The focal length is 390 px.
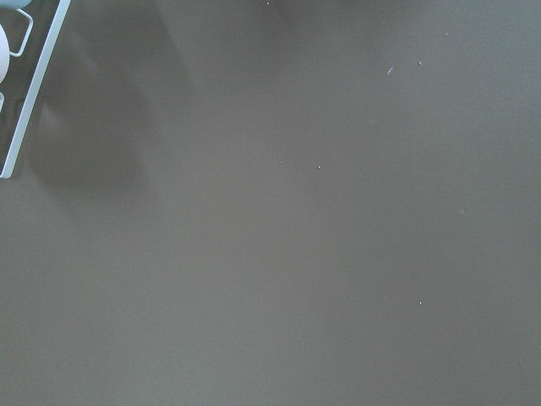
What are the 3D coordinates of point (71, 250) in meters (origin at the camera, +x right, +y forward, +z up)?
(-0.214, 0.422, -0.049)

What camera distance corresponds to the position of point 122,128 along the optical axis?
1.380 ft

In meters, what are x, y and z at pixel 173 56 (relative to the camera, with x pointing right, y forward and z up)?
(-0.104, 0.419, 0.159)

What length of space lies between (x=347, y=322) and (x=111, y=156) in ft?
1.011

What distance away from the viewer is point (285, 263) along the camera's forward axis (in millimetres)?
419

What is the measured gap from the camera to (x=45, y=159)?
422 mm

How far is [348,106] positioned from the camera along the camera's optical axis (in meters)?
0.417

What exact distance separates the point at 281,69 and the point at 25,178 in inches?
11.76

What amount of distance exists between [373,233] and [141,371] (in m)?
0.288

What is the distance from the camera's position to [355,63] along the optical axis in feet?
1.367

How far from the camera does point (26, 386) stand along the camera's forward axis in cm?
42.3

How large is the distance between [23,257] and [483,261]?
1.616 feet

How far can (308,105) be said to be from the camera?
0.418 meters

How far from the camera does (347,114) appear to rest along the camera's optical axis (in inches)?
16.42

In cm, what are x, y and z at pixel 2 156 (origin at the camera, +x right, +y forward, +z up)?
(-28.5, 41.7, 5.2)

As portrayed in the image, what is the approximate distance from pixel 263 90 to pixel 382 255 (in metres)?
0.216

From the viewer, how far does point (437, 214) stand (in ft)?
1.366

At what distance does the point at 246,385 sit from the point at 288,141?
0.865 ft
